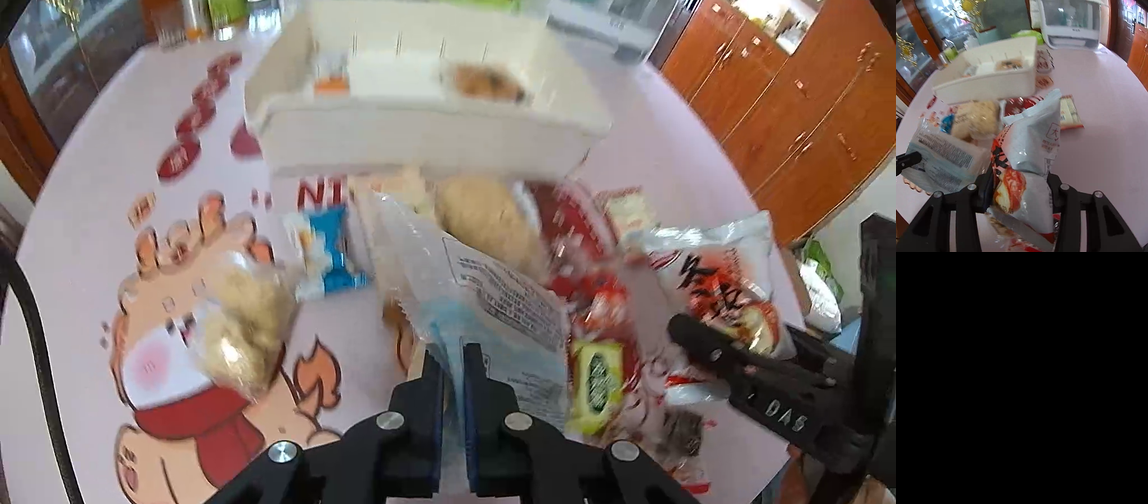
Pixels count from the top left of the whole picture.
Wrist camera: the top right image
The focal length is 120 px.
Let me know the depth of the point at (993, 47). In centimeters, please.
37.7
What's the camera's distance to the point at (1021, 158), in centimeters?
7.4
Can you tell how far the puffy white-and-red snack bag seen at (1026, 154) is from the camera, in centimeters?
7.5
Checking: how far is the point at (1042, 53) from my camera right now, in centimeters?
41.4
Estimate the distance between the camera and the point at (1071, 142). In centimeters, please.
20.7
Estimate the distance between the camera and the point at (972, 144). In centimeters, please.
24.2
